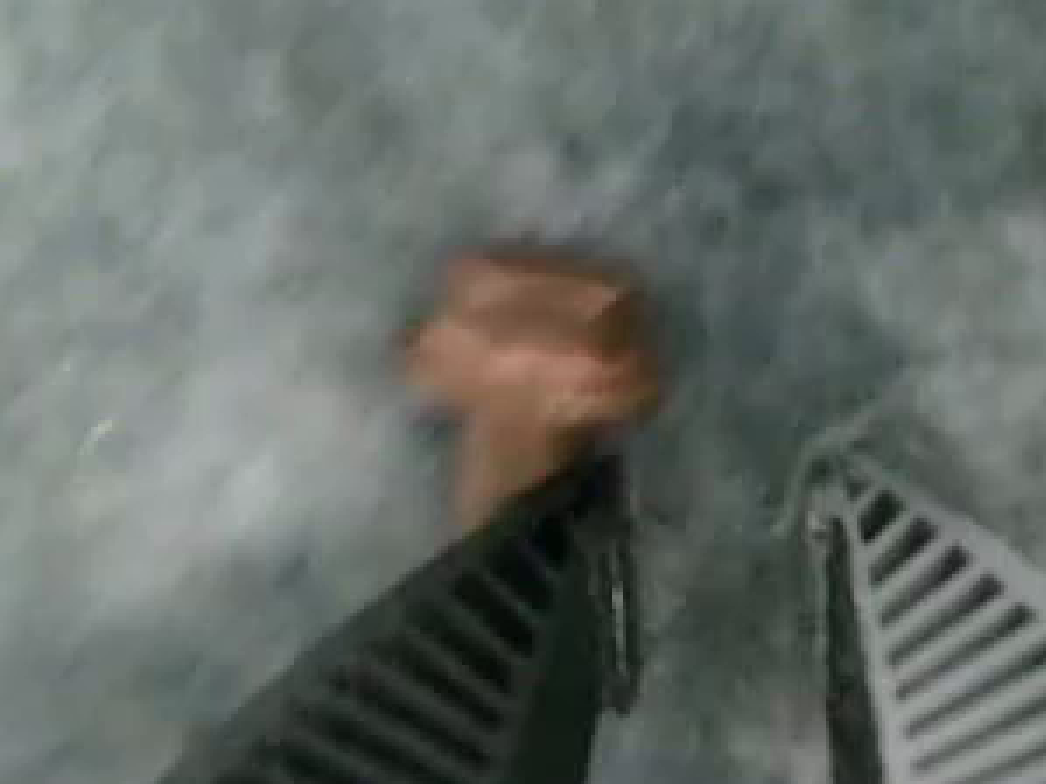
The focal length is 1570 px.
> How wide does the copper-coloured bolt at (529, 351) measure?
0.6 inches.
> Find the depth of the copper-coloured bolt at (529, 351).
4.3 inches.
